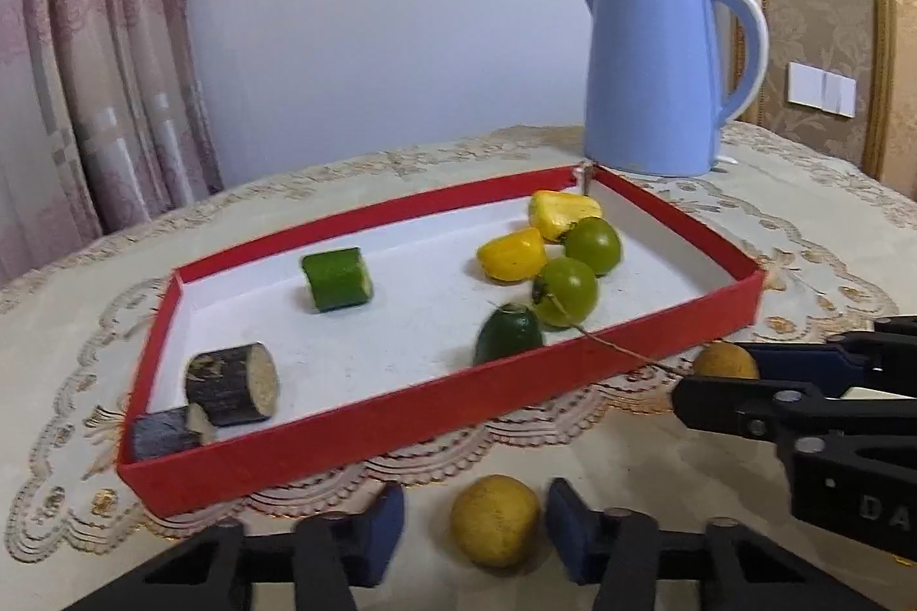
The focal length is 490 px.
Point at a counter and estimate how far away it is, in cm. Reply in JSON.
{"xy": [803, 217], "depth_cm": 36.3}
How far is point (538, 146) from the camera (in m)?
0.531
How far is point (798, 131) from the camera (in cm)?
75.2
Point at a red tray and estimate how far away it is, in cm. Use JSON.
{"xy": [361, 451], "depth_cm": 18.3}
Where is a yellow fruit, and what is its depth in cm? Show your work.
Position in the image: (494, 521)
Opposite edges: (487, 569), (500, 474)
Apparent size = √((500 - 487)² + (569 - 474)²) = 96 px
Actual size ≈ 3.0 cm
Distance = focal length × actual size / apparent size = 490 × 3.0 / 96 = 15.3 cm
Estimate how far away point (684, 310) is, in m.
0.200
